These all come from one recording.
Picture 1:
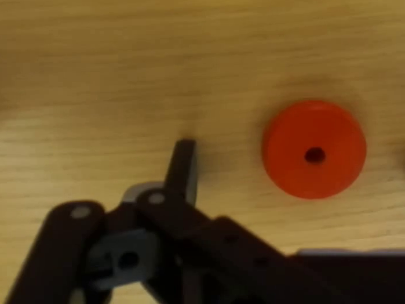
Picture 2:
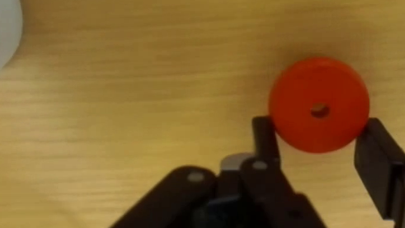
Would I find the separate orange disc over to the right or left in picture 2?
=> Right.
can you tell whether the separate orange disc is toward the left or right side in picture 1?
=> Right.
